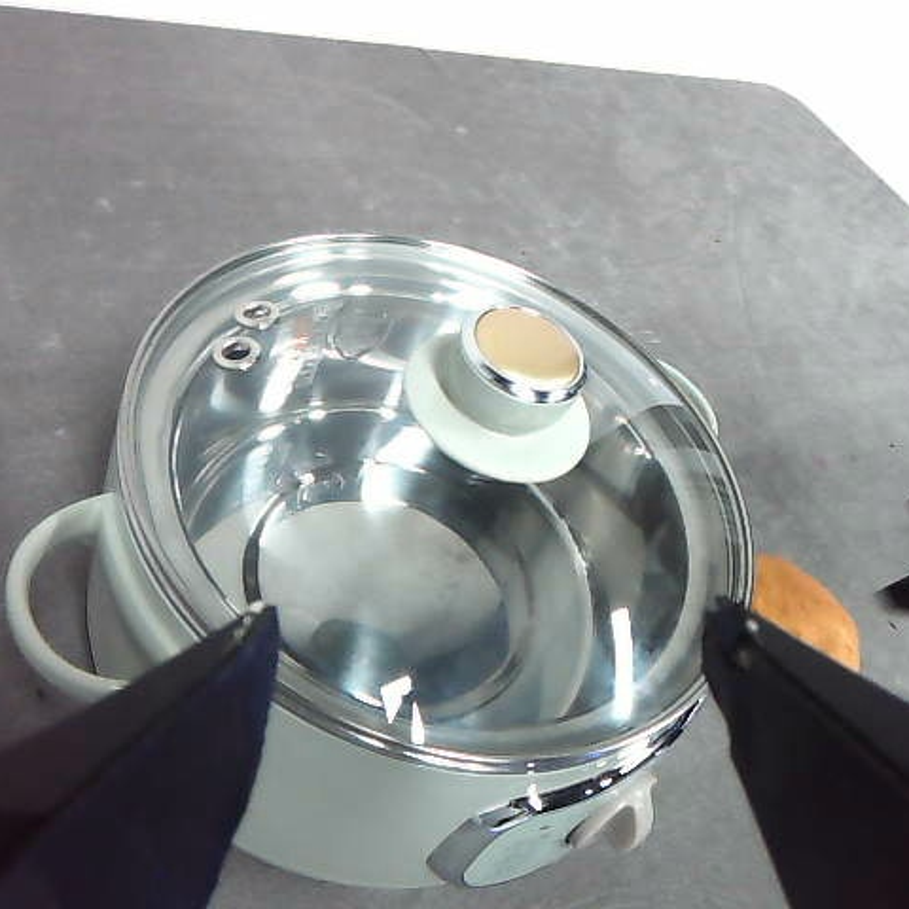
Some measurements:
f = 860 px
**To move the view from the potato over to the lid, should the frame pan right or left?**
left

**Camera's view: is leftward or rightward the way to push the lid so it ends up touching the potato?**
rightward

